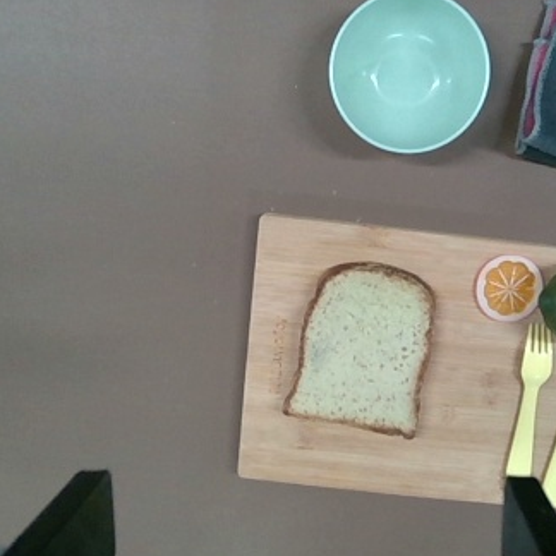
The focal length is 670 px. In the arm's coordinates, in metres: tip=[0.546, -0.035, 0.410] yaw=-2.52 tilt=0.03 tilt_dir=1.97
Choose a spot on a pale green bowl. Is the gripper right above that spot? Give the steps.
Pale green bowl: at (409, 54)
Where the gripper would land: (343, 252)
Error right in the image ~ 0.055 m
Error up in the image ~ 0.160 m
Image right, in the arm's axes = (cos(yaw), sin(yaw)) = (cos(-2.52), sin(-2.52)) = (-0.813, -0.582)
Image up, in the arm's axes = (-sin(yaw), cos(yaw)) = (0.582, -0.813)
Move = error right * image right + error up * image up = 0.055 * (-0.813, -0.582) + 0.160 * (0.582, -0.813) = (0.048, -0.162) m
New position = tip + move = (0.546, -0.035) + (0.048, -0.162) = (0.594, -0.197) m
Length of the move = sqrt(0.048**2 + (-0.162)**2) = 0.169 m
Lined up (within 0.02 m)? 0.169 >= 0.02, so no
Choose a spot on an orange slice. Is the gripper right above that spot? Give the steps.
Orange slice: at (508, 282)
Where the gripper would land: (343, 252)
Error right in the image ~ 0.138 m
Error up in the image ~ -0.025 m
Image right, in the arm's axes = (cos(yaw), sin(yaw)) = (cos(-2.52), sin(-2.52)) = (-0.813, -0.582)
Image up, in the arm's axes = (-sin(yaw), cos(yaw)) = (0.582, -0.813)
Move = error right * image right + error up * image up = 0.138 * (-0.813, -0.582) + (-0.025) * (0.582, -0.813) = (-0.127, -0.060) m
New position = tip + move = (0.546, -0.035) + (-0.127, -0.060) = (0.419, -0.095) m
Length of the move = sqrt((-0.127)**2 + (-0.060)**2) = 0.140 m
Lined up (within 0.02 m)? 0.140 >= 0.02, so no
